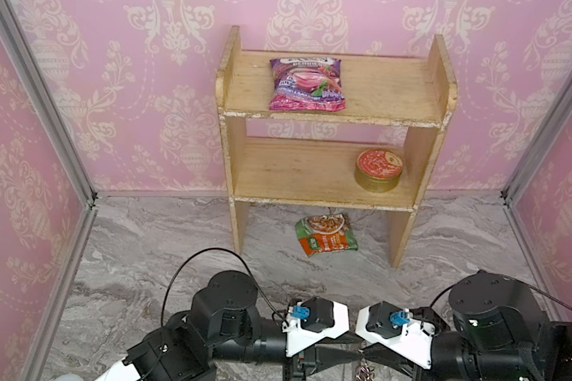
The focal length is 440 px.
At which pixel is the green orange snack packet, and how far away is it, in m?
(319, 232), 1.127 m
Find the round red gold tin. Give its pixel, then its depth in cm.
(378, 171), 93.0 cm
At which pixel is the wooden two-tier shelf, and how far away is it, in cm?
(417, 97), 79.6 cm
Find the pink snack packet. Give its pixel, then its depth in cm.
(299, 84), 76.9 cm
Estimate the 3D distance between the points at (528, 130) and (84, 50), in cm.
107.4
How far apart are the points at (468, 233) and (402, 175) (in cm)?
32.7
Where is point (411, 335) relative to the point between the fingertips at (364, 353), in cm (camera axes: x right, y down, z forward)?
2.8, -5.0, -11.4
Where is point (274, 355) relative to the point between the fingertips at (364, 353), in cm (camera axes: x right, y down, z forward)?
-11.9, -1.2, -5.3
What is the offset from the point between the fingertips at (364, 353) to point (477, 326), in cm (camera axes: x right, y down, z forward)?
7.4, -7.1, -17.0
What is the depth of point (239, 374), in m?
0.91
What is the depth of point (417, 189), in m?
0.88
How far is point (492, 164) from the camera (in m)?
1.19
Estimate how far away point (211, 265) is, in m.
1.08
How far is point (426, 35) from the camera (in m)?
0.92
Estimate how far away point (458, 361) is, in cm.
47.4
